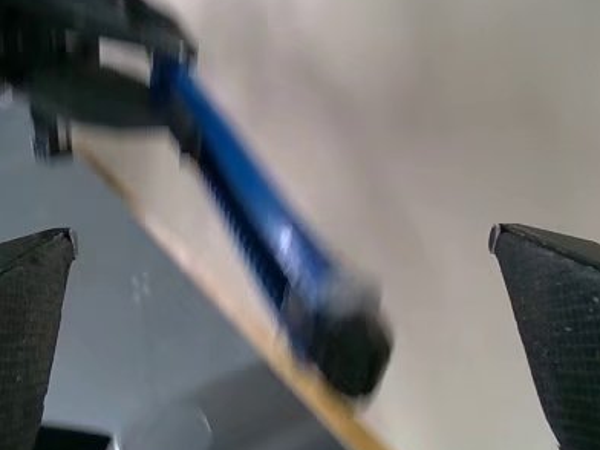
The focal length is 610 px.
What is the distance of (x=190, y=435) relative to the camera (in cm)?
36.3

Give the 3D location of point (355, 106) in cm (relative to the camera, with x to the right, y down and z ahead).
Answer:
(1.5, -3.4, 17.2)

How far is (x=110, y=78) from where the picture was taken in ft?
0.557

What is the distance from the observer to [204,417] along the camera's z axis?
1.229ft

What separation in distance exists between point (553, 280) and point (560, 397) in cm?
1.6

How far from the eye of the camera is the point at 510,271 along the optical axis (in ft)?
0.334

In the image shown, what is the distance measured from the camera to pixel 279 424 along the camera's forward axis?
390 mm

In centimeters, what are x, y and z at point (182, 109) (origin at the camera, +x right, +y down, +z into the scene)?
(-3.1, -3.0, 15.6)

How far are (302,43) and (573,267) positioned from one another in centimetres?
13.2

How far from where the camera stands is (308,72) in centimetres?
18.8

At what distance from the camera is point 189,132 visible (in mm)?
153

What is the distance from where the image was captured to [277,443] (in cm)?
38.3

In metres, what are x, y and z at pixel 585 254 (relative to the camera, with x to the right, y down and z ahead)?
(0.036, 0.004, 0.081)

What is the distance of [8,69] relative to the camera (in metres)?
0.176
